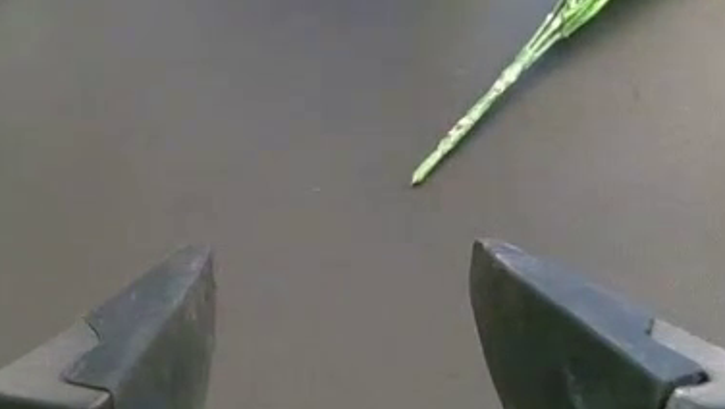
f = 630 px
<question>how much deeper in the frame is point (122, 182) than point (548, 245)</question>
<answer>2.8 inches</answer>
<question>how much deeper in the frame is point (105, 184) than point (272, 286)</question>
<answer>2.3 inches</answer>
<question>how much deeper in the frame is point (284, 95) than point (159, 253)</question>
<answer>1.8 inches</answer>
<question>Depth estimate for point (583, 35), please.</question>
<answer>11.5 inches</answer>
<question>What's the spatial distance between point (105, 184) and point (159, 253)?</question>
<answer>2.4 inches</answer>
